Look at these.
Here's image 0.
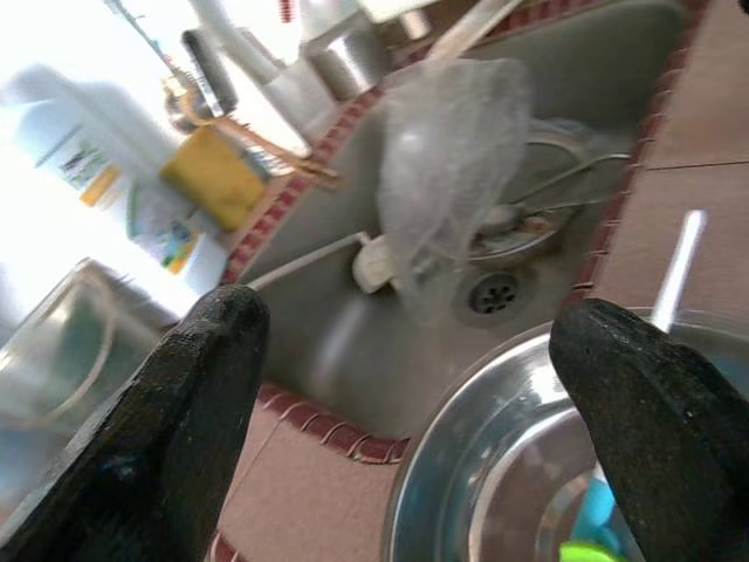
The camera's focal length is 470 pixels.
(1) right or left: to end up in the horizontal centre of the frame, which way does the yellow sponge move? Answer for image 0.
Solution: right
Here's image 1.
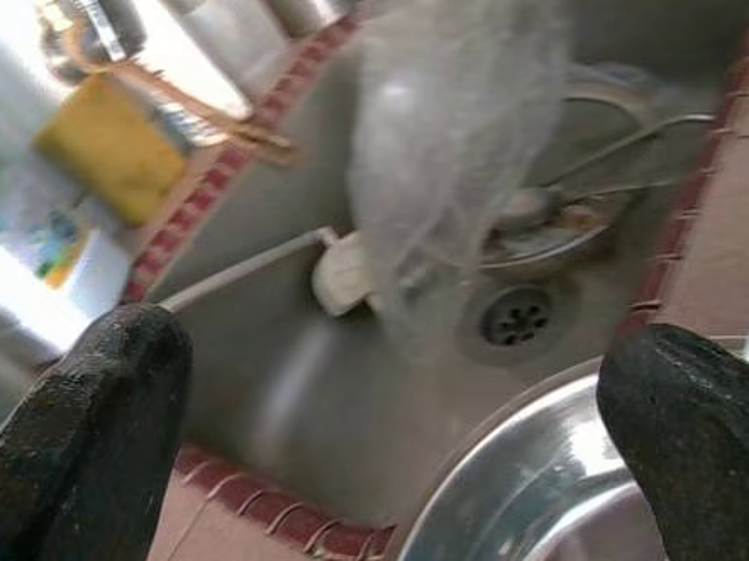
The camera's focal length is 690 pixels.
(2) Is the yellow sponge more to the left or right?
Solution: left
